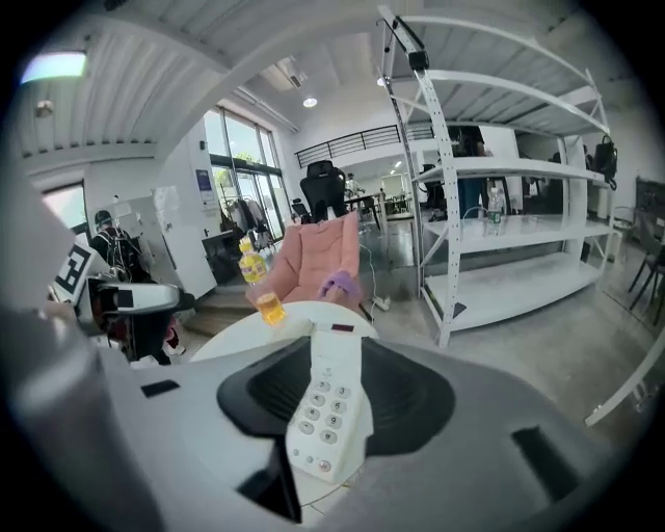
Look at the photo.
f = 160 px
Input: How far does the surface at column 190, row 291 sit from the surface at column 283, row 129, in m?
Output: ~6.98 meters.
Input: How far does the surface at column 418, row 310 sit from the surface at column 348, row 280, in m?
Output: ~0.88 meters.
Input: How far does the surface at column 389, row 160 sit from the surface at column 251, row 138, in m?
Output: ~5.43 meters.
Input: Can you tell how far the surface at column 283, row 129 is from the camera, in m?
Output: ~5.28 meters.
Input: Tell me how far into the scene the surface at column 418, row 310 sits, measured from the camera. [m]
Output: ~1.19 meters.
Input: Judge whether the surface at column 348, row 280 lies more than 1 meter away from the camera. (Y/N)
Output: N.
